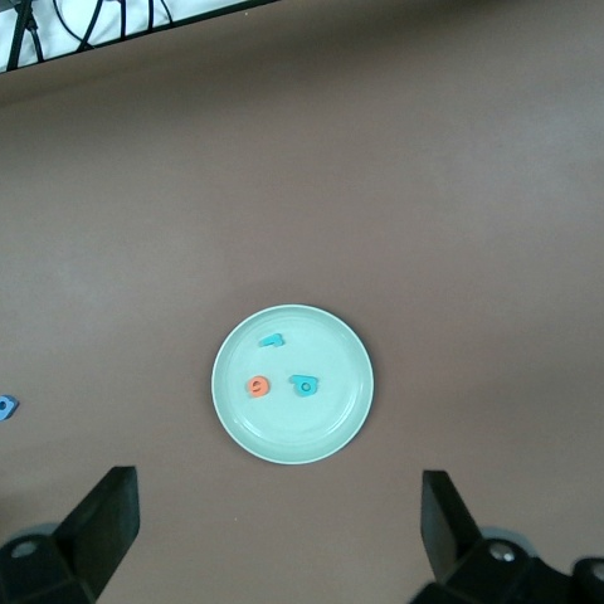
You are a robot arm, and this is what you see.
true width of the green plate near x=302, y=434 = 20.0 centimetres
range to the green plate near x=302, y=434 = 62.2 centimetres
